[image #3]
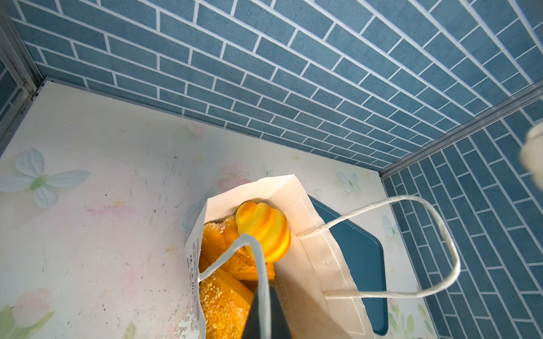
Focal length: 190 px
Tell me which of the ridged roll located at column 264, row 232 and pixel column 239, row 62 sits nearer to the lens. That would be the ridged roll located at column 264, row 232.
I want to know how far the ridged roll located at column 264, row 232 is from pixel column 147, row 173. Just about 0.333 meters.
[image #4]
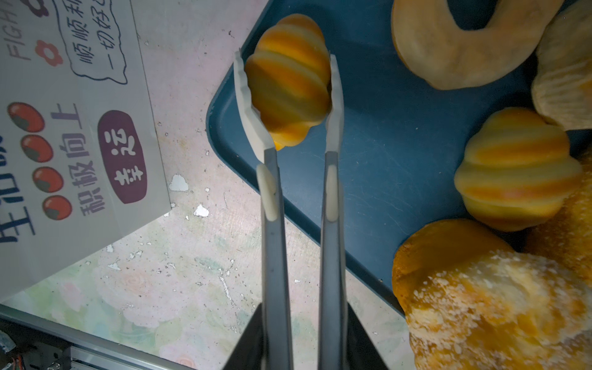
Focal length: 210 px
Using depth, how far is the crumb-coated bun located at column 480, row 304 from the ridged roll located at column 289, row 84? 0.175 meters or so.
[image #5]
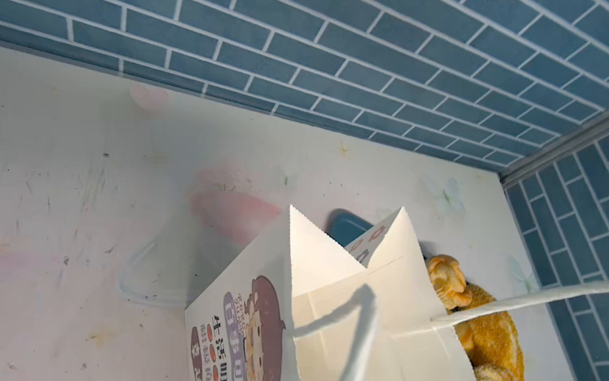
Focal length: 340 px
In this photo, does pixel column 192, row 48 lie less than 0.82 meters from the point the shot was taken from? Yes
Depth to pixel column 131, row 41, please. Roughly 0.464 meters.
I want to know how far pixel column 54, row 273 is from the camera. Somewhere near 0.335 meters.
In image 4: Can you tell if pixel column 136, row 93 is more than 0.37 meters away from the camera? No
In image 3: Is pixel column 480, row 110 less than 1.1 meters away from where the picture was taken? Yes
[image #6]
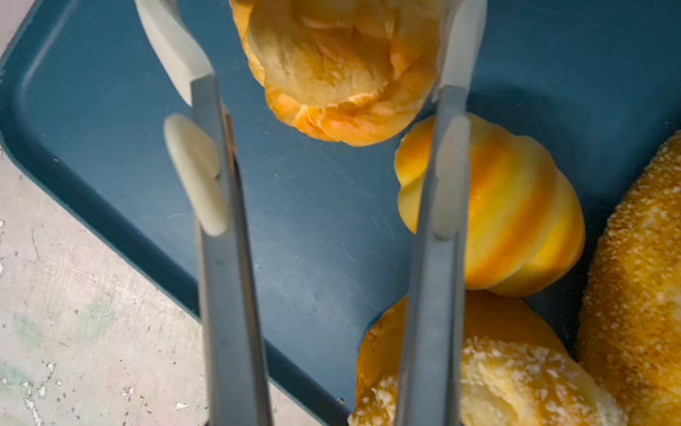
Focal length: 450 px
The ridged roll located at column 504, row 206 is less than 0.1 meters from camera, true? No
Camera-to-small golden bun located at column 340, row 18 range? About 0.127 meters from the camera.
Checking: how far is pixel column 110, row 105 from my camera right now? Pixel column 110, row 105 sits about 0.215 meters away.
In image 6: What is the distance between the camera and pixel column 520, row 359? Maybe 0.166 meters.
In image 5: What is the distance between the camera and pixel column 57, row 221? 0.358 meters or so.
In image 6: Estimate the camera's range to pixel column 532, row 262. Close to 0.187 meters.
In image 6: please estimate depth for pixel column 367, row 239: About 0.230 meters.
